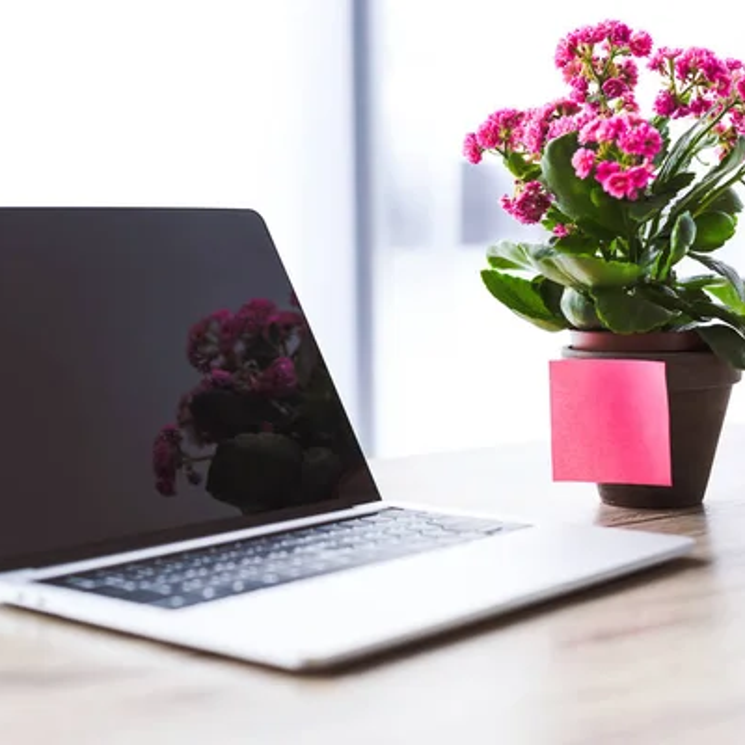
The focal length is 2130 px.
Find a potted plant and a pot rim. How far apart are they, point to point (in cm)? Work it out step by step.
Potted plant: pixel (643, 226), depth ≈ 132.9 cm
Pot rim: pixel (637, 341), depth ≈ 131.6 cm
Difference across the image ≈ 7.2 cm
Depth difference = 132.9 - 131.6 = 1.3 cm
Total distance = √(difference across the image² + depth difference²) = √(7.2² + 1.3²) = 7.3 cm
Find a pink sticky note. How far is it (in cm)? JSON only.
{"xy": [609, 421], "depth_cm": 131.5}
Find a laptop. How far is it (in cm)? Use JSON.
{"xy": [179, 440], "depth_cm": 118.5}
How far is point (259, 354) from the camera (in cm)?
124.9
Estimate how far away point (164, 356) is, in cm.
120.5
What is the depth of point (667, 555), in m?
1.133
